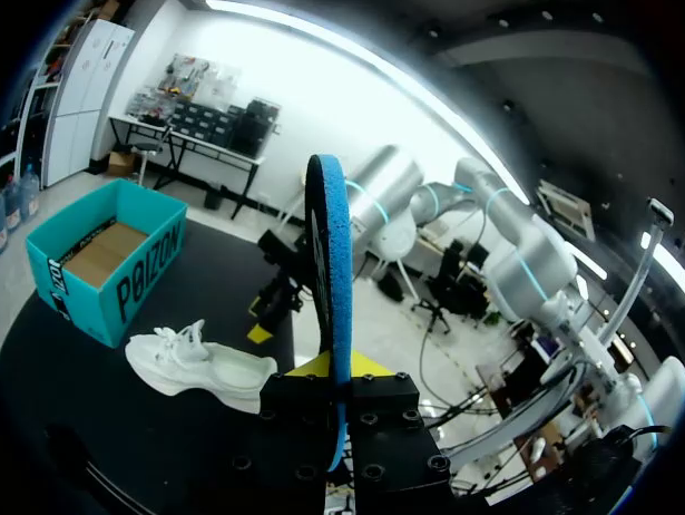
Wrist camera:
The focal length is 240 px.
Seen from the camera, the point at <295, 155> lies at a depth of 2.73 meters.
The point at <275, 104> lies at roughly 2.32 meters from the camera.
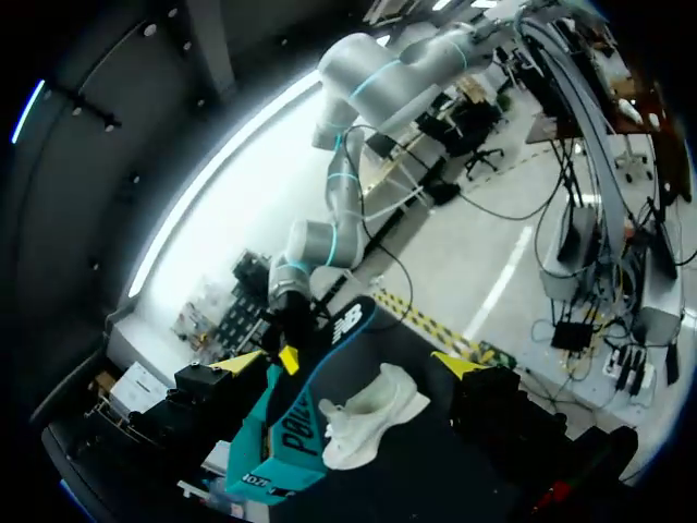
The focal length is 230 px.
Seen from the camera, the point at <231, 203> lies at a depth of 2.80 meters.
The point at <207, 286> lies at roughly 2.86 meters from the camera.
